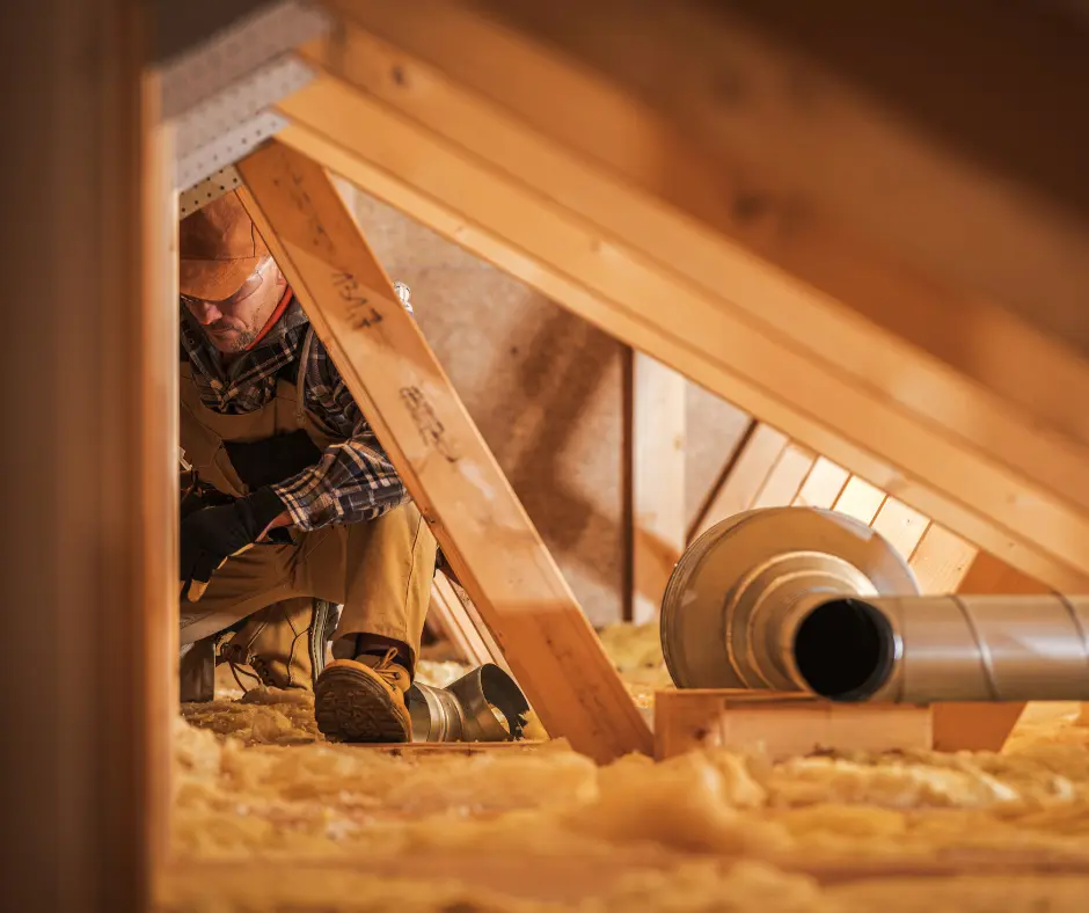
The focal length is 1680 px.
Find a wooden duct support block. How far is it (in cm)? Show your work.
Location: (782, 723)
Endpoints: (655, 718), (933, 730)
Apparent size = sqrt((933 - 655)^2 + (730 - 718)^2) = 278 px
Physical size: about 46.0 cm
Distance = focal length * physical size / apparent size = 1680 * 46.0 / 278 = 278.0 cm
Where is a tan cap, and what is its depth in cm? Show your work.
Location: (218, 249)
Endpoints: (199, 298), (238, 195)
Apparent size = sqrt((238 - 199)^2 + (298 - 195)^2) = 110 px
Physical size: about 22.3 cm
Distance = focal length * physical size / apparent size = 1680 * 22.3 / 110 = 340.6 cm
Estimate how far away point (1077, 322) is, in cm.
197.4
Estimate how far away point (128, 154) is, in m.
2.098
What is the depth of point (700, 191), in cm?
219.9
